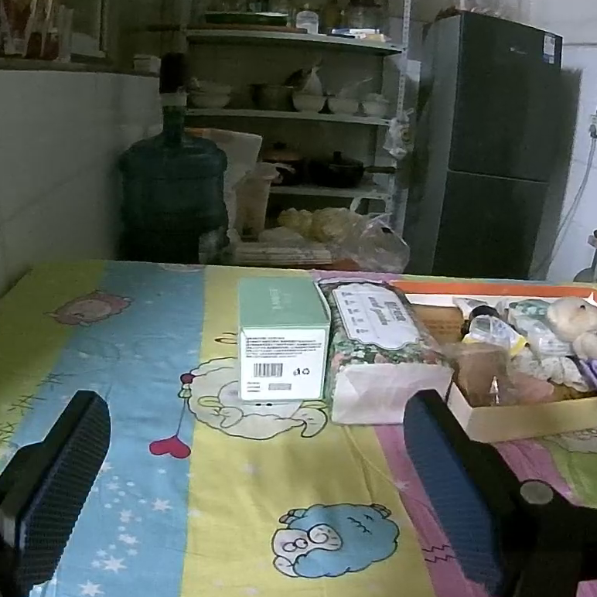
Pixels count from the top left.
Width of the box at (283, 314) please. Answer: 6.4 cm
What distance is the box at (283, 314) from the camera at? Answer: 34.4 cm
